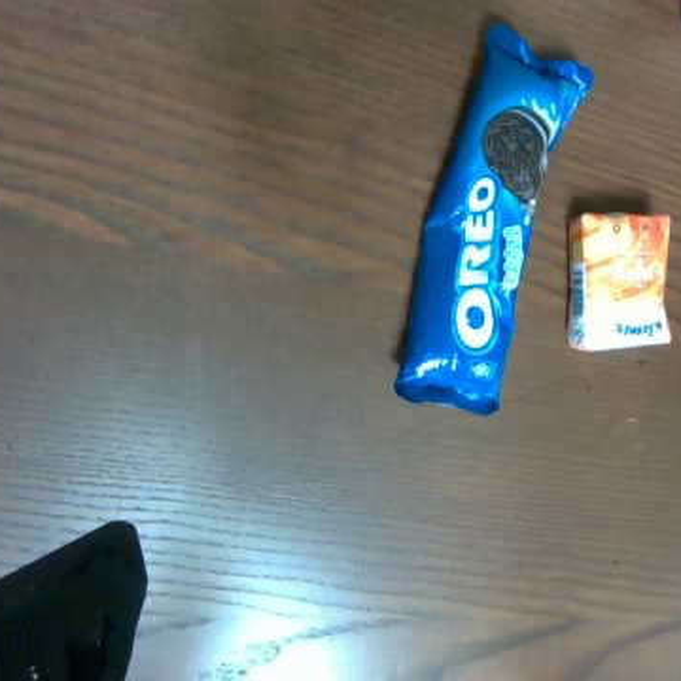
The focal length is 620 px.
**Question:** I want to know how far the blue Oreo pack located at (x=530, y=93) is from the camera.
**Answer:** Approximately 310mm

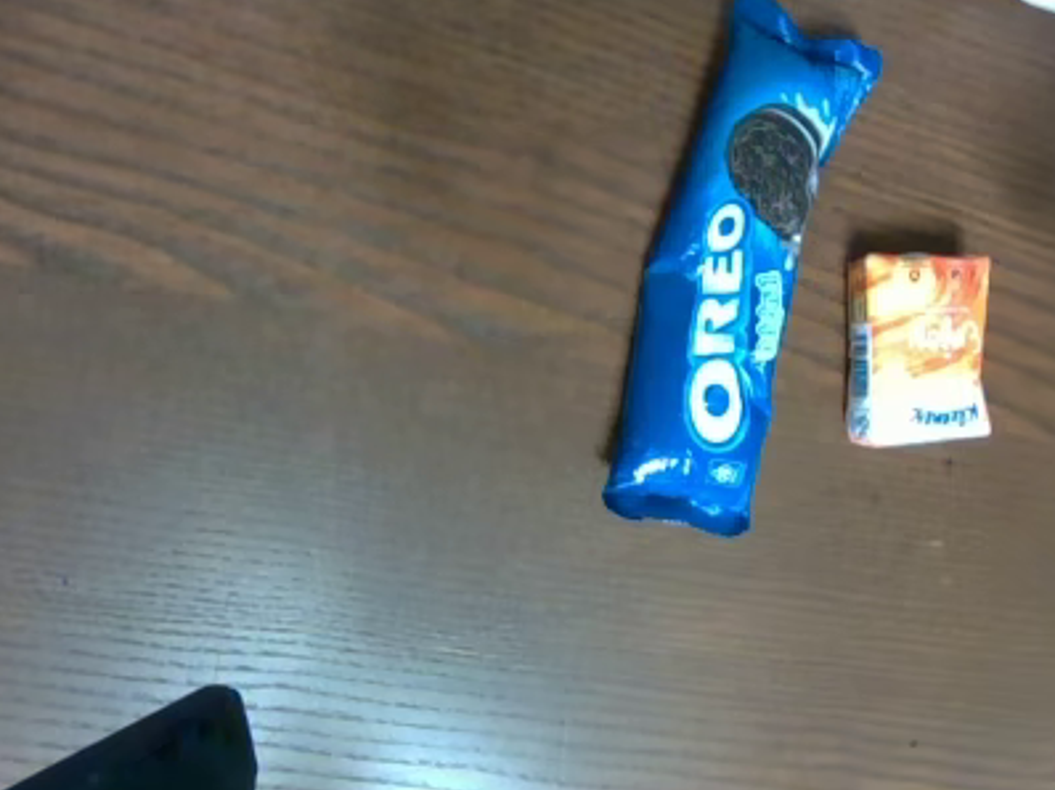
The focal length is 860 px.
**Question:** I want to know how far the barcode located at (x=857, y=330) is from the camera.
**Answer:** Approximately 338mm

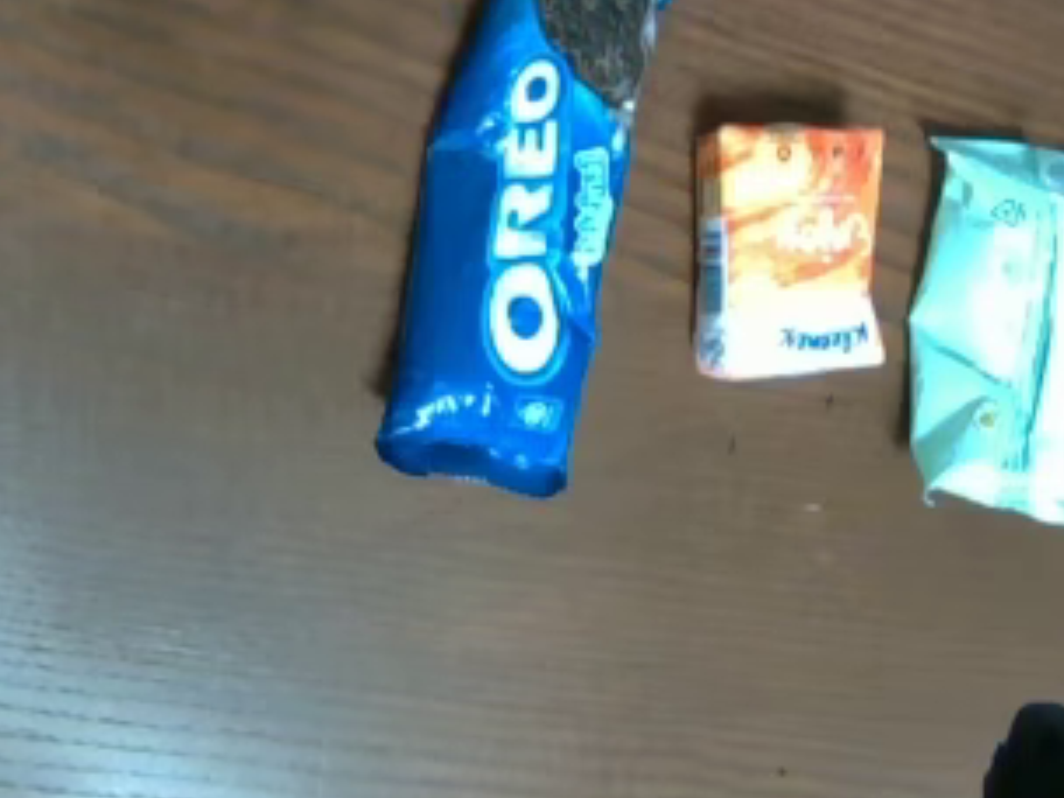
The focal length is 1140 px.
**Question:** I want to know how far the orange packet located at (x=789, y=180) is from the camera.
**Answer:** Approximately 330mm

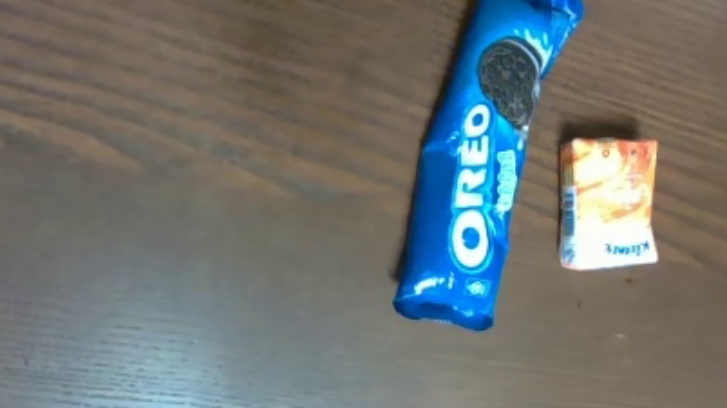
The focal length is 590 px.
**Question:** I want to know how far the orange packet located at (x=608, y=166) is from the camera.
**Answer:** Approximately 331mm

